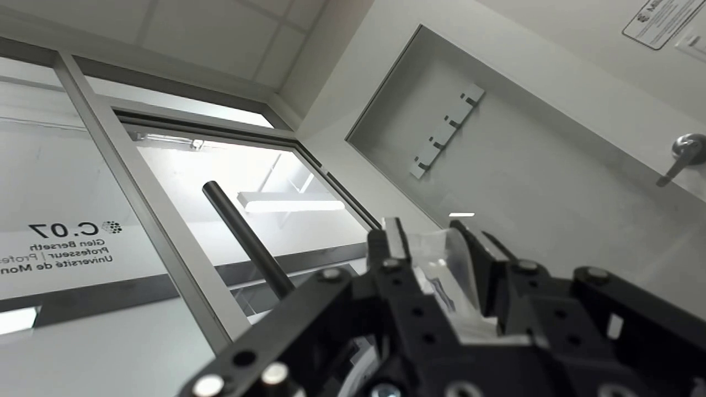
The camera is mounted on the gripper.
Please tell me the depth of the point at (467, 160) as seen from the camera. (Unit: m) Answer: 1.779 meters.
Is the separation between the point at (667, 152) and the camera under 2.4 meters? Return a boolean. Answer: True
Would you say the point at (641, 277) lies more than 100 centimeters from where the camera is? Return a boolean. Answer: True
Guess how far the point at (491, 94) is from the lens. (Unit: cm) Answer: 169.1 centimeters.
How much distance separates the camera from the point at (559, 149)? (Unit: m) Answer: 1.578 meters.
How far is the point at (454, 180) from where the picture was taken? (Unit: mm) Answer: 1824 millimeters.
